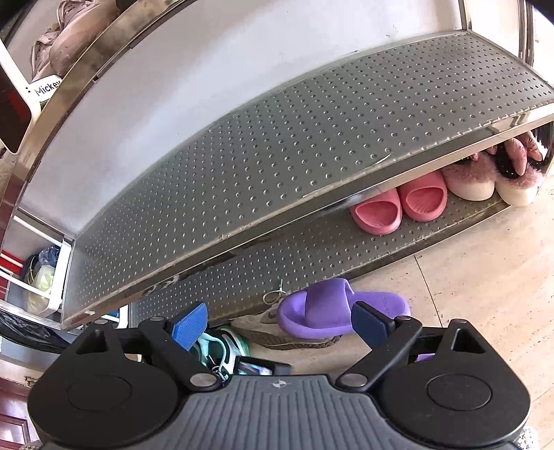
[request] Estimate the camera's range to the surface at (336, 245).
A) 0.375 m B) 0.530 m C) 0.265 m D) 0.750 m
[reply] B
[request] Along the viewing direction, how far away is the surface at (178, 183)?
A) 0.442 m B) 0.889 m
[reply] A
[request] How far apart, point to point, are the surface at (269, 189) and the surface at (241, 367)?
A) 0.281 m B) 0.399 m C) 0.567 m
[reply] B
